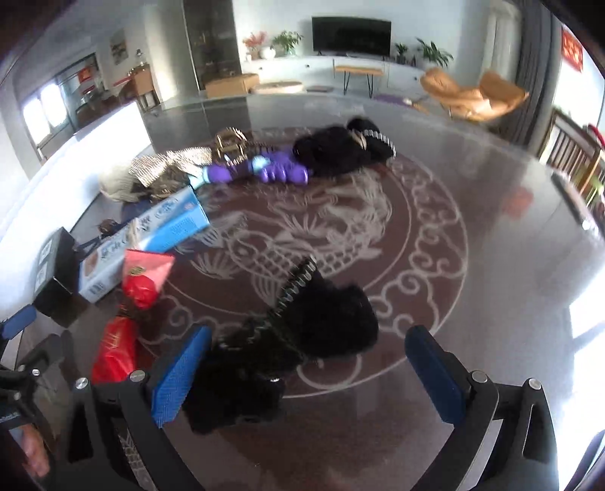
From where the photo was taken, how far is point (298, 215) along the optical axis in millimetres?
182

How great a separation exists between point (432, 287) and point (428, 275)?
1.0cm

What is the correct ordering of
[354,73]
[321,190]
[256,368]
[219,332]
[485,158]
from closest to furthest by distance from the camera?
1. [256,368]
2. [219,332]
3. [321,190]
4. [485,158]
5. [354,73]

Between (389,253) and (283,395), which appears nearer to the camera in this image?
(283,395)

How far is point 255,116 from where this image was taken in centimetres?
32.9

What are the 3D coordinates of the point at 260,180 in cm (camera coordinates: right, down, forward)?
(-4.4, -7.7, 21.3)

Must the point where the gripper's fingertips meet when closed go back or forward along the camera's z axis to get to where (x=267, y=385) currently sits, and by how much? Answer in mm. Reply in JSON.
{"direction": "back", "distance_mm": 35}

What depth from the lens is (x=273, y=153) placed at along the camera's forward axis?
20.4cm

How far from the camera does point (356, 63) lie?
1.78 m

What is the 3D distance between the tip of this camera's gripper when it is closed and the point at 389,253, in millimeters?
75

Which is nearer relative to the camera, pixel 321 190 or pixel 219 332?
pixel 219 332

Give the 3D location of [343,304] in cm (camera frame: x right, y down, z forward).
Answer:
(1.7, 2.1, 10.7)

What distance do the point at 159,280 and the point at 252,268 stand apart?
0.07 m

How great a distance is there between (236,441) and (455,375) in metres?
0.11

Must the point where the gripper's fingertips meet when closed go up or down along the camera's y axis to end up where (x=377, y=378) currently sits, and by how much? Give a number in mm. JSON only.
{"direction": "down", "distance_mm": 28}

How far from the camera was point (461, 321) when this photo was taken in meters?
0.12

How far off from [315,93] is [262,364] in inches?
19.94

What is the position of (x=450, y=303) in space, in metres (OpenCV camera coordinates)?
(0.095, 0.029, 0.132)

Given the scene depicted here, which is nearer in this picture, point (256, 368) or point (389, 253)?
point (256, 368)

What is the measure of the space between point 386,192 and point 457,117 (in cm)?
204.7

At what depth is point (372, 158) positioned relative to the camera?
21.9cm

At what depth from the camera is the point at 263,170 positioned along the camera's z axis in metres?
0.20

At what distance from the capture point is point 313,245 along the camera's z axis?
0.538 ft

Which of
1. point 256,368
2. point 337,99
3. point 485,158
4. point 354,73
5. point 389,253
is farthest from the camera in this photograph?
point 354,73

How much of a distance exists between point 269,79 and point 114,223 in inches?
117.76

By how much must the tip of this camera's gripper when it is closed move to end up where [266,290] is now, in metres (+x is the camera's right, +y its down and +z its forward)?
(-0.027, -0.017, 0.016)

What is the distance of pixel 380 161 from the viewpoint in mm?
224
